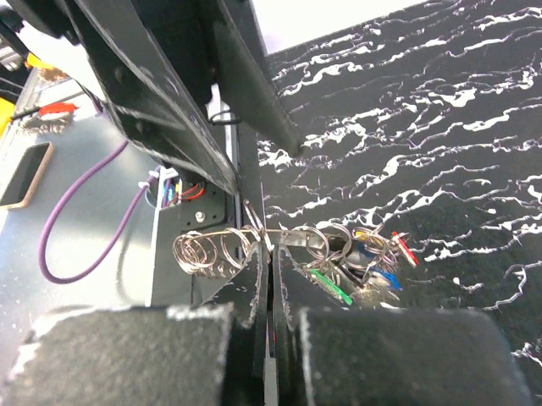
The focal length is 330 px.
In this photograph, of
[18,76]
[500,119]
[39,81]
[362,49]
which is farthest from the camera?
[18,76]

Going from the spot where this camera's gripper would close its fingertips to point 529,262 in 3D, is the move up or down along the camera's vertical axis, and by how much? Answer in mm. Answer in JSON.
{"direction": "down", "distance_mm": 36}

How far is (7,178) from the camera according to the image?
26.68 inches

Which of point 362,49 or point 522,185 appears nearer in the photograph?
point 522,185

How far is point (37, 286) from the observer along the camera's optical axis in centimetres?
50.4

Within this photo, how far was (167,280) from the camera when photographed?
0.435m

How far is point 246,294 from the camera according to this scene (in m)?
0.088

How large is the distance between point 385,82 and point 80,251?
21.09 inches

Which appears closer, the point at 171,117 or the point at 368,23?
the point at 171,117

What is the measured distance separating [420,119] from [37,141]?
765 millimetres

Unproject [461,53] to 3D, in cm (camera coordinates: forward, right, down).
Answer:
(47.9, 27.4, -22.4)

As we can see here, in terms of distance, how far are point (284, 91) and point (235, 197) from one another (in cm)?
20.9

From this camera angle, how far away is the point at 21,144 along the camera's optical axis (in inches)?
28.86

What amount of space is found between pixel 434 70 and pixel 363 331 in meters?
0.541

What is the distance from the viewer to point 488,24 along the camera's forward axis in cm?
49.0

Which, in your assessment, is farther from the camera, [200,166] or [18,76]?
[18,76]

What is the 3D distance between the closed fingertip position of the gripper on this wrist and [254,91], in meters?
0.078

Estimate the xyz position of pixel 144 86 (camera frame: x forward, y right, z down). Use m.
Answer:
(0.167, -0.066, -0.061)

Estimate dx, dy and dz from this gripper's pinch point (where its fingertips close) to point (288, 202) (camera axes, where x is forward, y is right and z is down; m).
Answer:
(0.294, 0.020, -0.025)

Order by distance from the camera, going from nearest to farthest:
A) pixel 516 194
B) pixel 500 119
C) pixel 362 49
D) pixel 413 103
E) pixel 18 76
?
1. pixel 516 194
2. pixel 500 119
3. pixel 413 103
4. pixel 362 49
5. pixel 18 76

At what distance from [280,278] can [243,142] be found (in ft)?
1.456

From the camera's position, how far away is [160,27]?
0.533 ft

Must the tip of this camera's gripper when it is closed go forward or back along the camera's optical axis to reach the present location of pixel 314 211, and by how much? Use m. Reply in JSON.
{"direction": "forward", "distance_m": 0.274}

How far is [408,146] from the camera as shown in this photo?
428 millimetres

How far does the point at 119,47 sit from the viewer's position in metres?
0.134

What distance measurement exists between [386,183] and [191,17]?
31.1 centimetres

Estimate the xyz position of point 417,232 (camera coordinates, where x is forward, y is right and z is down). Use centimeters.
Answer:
(37.1, 16.0, 2.9)
